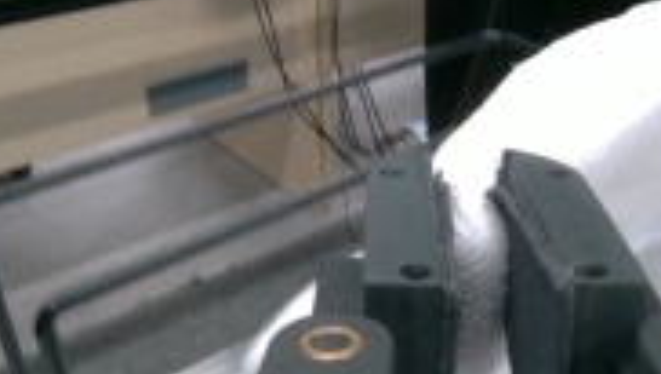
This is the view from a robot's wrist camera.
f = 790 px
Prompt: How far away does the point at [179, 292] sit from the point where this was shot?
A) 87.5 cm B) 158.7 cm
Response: B) 158.7 cm

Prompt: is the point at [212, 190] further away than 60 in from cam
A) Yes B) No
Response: A) Yes

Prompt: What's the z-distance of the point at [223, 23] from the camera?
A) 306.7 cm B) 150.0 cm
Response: B) 150.0 cm

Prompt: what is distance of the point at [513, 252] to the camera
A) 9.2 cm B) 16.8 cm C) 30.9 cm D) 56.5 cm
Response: A) 9.2 cm

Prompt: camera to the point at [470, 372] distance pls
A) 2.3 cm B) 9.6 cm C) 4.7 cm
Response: B) 9.6 cm

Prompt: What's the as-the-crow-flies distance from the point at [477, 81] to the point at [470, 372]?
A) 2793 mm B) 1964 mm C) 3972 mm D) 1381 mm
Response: D) 1381 mm

